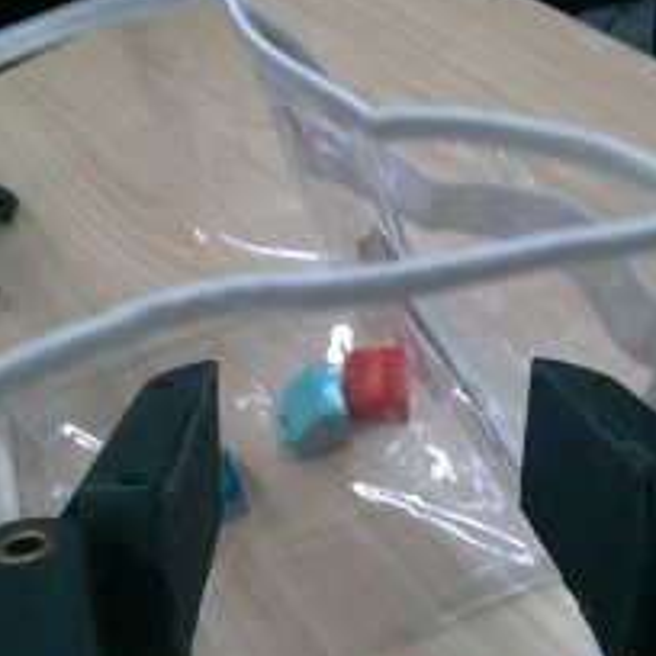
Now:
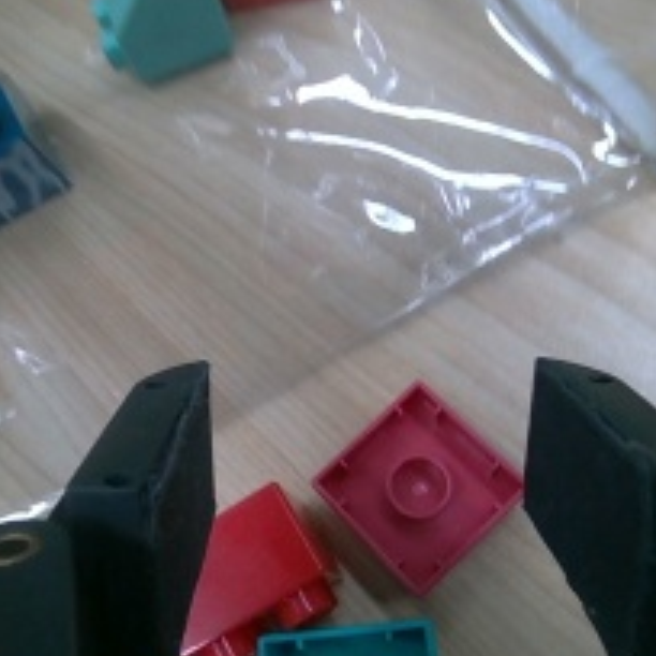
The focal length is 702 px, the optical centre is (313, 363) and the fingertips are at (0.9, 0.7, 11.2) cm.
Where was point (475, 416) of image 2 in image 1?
out of view
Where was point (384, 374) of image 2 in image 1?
out of view
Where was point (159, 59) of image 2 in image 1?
[310, 442]
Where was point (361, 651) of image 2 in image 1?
out of view
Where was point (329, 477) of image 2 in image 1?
out of view
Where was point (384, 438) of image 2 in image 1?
out of view
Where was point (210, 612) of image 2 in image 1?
out of view
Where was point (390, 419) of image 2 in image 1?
out of view
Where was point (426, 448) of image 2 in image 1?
out of view
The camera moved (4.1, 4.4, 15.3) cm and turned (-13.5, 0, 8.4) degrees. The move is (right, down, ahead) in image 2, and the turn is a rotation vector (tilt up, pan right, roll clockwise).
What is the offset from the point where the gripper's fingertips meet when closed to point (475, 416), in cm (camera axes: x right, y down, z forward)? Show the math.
Same point in image 1: out of view, so can't triangulate
Depth by eye ≈ 15.6 cm
Right of the camera = (x - centre x) · depth / focal length = (475 - 313) · 15.6 / 702 = 3.6 cm
Down from the camera = (y - centre y) · depth / focal length = (416 - 363) · 15.6 / 702 = 1.2 cm
From the fingertips = (right, down, depth) - fingertips = (3.6, 1.2, 15.6) - (0.9, 0.7, 11.2) = (2.7, 0.5, 4.4) cm
Between the fingers? no
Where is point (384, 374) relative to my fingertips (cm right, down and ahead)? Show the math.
Same point in image 1: out of view, so can't triangulate
Depth by eye ≈ 16.3 cm
Right of the camera = (x - centre x) · depth / focal length = (384 - 313) · 16.3 / 702 = 1.6 cm
Down from the camera = (y - centre y) · depth / focal length = (374 - 363) · 16.3 / 702 = 0.3 cm
From the fingertips = (right, down, depth) - fingertips = (1.6, 0.3, 16.3) - (0.9, 0.7, 11.2) = (0.7, -0.4, 5.1) cm
Between the fingers? no
